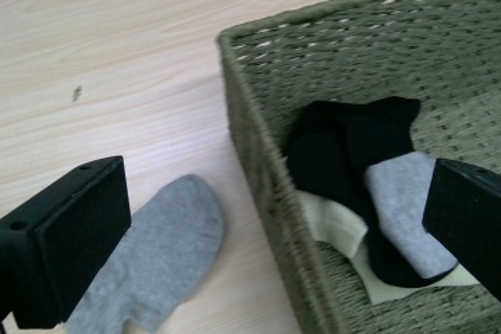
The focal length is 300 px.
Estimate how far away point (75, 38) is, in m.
0.292
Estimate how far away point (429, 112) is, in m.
0.279
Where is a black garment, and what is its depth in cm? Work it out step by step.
Position in the image: (348, 135)
Edge pixels: (348, 105), (378, 276)
Size in pixels = sqrt((378 - 348)^2 + (276 - 105)^2) = 174 px
Real size: about 13.4 cm
Depth = focal length * real size / size in pixels = 300 * 13.4 / 174 = 23.1 cm
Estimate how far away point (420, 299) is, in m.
0.232
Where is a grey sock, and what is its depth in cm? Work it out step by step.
Position in the image: (398, 178)
Edge pixels: (396, 157), (433, 275)
Size in pixels = sqrt((433 - 396)^2 + (275 - 157)^2) = 124 px
Real size: about 7.7 cm
Depth = focal length * real size / size in pixels = 300 * 7.7 / 124 = 18.6 cm
